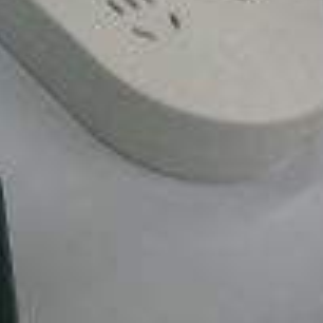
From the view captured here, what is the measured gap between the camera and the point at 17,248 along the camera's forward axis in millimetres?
200

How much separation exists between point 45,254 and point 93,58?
0.195 ft

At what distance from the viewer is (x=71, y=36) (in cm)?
21.6

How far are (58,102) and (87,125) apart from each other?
1.4 cm

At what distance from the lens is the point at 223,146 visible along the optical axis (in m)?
0.212

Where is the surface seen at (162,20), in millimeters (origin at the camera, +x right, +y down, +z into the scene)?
(1, -46, 228)

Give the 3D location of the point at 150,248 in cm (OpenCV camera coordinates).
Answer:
(-0.3, 2.6, 20.8)

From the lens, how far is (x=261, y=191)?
0.230 metres

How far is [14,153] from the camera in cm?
22.1

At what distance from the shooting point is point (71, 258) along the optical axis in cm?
20.2

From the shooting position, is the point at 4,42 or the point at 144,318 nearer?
the point at 144,318

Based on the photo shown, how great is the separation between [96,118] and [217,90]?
0.132ft

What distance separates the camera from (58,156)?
22.3 cm

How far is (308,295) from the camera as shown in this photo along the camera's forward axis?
20.7cm

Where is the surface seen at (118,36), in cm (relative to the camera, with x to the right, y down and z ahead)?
(-1.3, -3.9, 21.9)

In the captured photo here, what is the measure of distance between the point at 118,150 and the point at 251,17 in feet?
0.217

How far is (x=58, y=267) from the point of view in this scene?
19.9 centimetres

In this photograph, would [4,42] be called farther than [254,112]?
Yes

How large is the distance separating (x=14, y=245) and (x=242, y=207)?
2.79 inches

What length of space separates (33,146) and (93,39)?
0.126ft
